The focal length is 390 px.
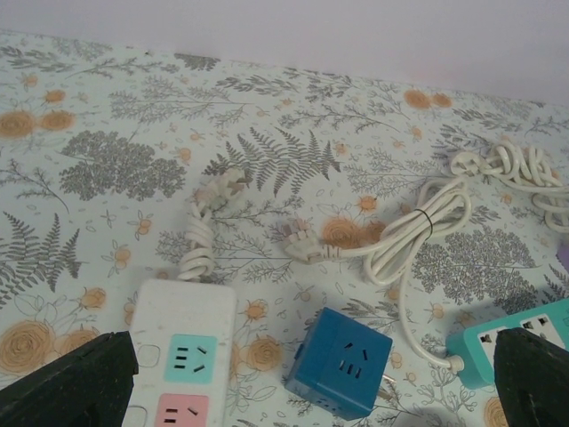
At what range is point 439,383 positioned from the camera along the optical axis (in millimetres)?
336

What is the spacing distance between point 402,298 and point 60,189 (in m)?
0.346

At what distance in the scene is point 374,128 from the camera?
495 millimetres

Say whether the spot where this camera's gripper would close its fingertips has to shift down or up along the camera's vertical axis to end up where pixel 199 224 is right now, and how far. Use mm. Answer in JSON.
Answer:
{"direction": "up", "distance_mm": 24}

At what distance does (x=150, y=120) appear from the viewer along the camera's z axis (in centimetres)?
44.7

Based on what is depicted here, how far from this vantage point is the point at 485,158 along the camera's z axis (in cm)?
47.3

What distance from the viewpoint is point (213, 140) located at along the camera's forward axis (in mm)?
445

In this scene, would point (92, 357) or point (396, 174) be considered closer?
point (92, 357)

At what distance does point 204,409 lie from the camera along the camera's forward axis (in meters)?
0.275

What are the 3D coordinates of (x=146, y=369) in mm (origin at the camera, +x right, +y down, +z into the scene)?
(-100, 113, 283)

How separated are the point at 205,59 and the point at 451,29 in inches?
12.69

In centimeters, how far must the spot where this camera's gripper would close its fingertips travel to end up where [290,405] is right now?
24.8

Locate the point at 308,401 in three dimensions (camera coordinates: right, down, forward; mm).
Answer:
(20, 154, 314)

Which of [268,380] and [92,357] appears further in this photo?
[268,380]

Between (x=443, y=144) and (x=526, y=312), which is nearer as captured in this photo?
(x=526, y=312)

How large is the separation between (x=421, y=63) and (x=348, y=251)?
32.4 cm

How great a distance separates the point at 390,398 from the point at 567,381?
29.2cm

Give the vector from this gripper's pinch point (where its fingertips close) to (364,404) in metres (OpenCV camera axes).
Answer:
(0.049, 0.099, 0.170)

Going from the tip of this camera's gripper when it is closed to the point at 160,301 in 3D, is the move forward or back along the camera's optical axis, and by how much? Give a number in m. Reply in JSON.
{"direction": "forward", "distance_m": 0.215}

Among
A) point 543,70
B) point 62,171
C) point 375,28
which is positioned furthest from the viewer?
point 543,70

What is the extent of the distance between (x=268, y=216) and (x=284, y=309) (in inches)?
3.89

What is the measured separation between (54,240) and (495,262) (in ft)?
1.461

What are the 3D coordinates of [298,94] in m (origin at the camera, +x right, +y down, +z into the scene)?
(0.019, -0.157, 0.508)

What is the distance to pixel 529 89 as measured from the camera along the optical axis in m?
0.562

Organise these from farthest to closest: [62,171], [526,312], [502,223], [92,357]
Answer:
[502,223] → [62,171] → [526,312] → [92,357]

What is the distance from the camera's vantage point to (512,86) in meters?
0.558

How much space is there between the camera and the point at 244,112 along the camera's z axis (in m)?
0.476
